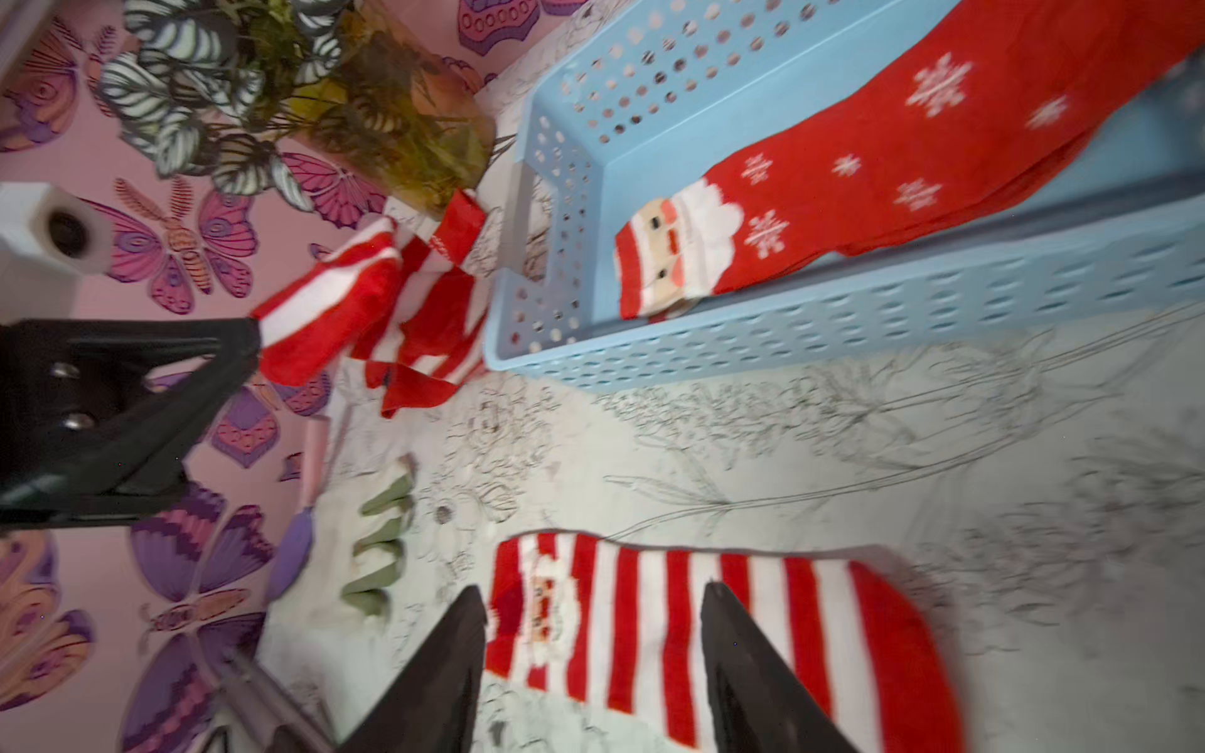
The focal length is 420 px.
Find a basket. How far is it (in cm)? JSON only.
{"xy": [667, 92], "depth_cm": 29.6}
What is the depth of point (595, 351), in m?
0.21
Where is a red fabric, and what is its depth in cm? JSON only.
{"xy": [918, 712], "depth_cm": 15.0}
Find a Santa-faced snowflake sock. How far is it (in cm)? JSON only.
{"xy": [985, 108], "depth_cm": 17.3}
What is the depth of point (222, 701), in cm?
50.1
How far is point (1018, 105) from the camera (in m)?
0.16
